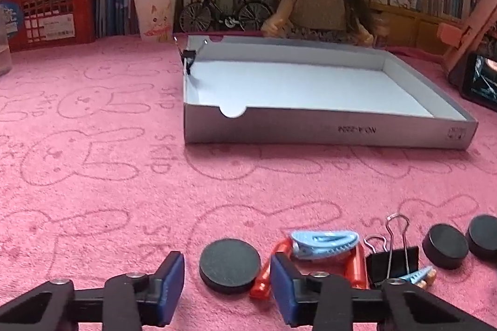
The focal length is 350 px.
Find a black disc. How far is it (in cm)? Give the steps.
Pixel: (230, 265)
Opposite edges: (201, 252), (255, 279)
Size in the image = sqrt((255 - 201)**2 + (279 - 252)**2) = 60 px
Real size ~ 3.3 cm
Distance = focal length * real size / size in the image = 350 * 3.3 / 60 = 19.2 cm
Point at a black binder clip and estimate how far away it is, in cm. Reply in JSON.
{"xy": [392, 262], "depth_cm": 17.8}
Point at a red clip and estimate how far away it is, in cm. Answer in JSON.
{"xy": [357, 267], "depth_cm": 17.9}
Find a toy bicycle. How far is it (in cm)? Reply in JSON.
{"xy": [227, 11], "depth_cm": 58.9}
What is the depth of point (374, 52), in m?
0.474
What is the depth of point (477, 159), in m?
0.302
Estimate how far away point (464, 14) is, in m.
0.608
